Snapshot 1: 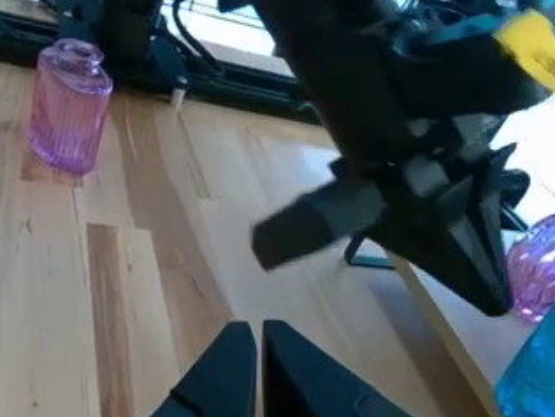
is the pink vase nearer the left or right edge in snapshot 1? left
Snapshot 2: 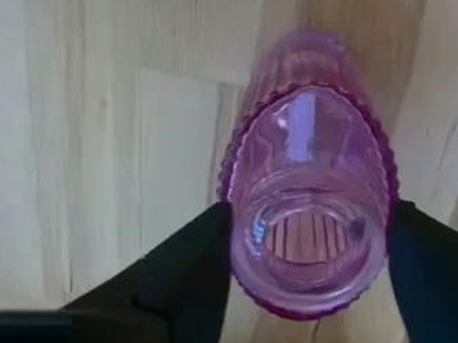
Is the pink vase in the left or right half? right
